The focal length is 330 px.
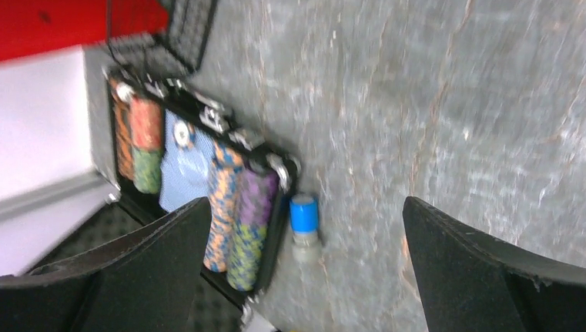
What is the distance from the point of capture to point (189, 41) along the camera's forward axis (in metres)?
0.378

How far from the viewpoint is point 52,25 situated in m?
0.318

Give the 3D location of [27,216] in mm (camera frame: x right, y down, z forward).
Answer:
(-462, 87, 603)

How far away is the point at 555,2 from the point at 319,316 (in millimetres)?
383

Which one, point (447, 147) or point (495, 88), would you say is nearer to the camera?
point (495, 88)

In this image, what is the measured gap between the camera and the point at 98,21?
0.340 metres

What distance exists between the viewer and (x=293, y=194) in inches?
13.76

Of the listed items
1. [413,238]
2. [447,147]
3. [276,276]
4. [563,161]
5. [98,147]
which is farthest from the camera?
[98,147]

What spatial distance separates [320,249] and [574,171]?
0.765ft

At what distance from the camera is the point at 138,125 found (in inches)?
16.50

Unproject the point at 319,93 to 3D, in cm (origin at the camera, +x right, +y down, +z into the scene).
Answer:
(2.5, -6.6, 30.3)

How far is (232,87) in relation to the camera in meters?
0.365

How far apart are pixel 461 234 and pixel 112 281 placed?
91 mm

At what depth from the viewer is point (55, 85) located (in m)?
0.557

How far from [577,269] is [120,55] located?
1.757ft

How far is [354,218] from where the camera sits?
1.074ft

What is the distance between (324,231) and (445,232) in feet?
0.862

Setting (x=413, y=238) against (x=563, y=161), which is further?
(x=563, y=161)

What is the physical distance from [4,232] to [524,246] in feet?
2.389

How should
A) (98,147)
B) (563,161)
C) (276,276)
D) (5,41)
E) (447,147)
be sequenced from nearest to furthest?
(563,161), (447,147), (5,41), (276,276), (98,147)

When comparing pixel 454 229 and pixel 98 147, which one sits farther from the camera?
pixel 98 147

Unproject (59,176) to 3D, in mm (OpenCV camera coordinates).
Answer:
(-441, 19, 650)

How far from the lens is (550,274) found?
2.44 inches
